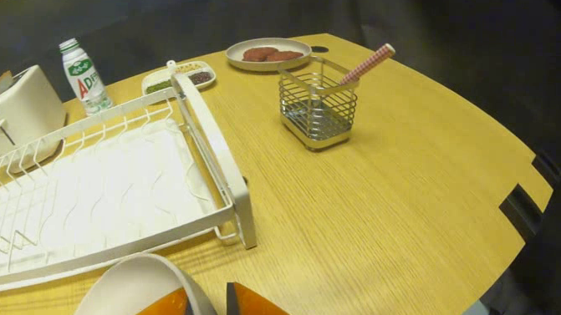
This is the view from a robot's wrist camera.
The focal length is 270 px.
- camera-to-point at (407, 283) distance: 191 mm.
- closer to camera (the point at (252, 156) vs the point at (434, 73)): The point at (252, 156).
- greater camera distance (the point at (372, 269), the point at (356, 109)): The point at (356, 109).
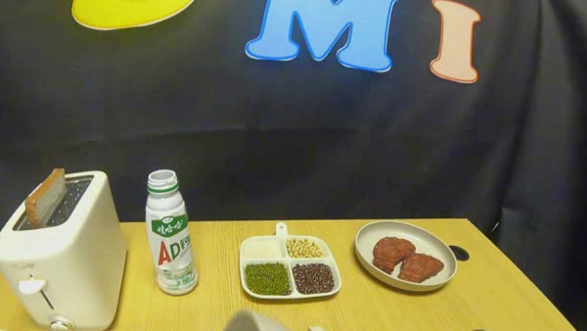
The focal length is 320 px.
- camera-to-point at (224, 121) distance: 668 mm.
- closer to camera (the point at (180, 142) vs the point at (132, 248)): The point at (132, 248).
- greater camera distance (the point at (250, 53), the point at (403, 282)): The point at (250, 53).
